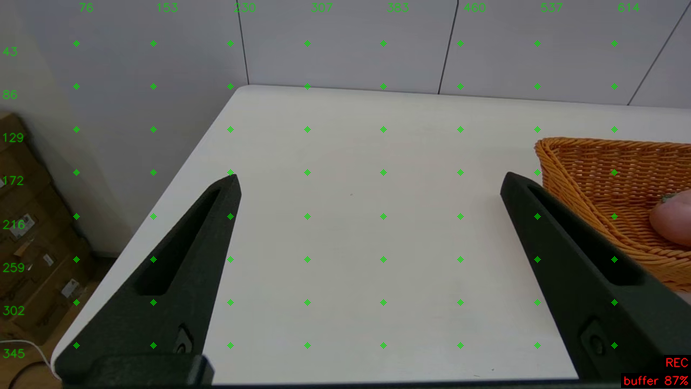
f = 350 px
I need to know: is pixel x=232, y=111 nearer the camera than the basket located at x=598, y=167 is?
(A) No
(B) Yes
A
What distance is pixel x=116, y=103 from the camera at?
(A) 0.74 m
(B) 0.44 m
A
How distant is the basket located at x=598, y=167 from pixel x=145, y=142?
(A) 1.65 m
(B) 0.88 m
B
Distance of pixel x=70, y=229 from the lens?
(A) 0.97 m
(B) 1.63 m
A
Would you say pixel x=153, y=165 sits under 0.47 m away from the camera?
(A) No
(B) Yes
A
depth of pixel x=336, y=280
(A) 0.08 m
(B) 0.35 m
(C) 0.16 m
B
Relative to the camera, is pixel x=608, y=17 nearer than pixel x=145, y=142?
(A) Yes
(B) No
A
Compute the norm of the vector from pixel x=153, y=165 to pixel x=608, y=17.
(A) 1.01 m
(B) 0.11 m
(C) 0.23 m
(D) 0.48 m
A
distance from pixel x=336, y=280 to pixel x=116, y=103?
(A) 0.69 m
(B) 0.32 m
A
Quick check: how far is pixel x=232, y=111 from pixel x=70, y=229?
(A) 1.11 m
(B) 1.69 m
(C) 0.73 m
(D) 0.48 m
C
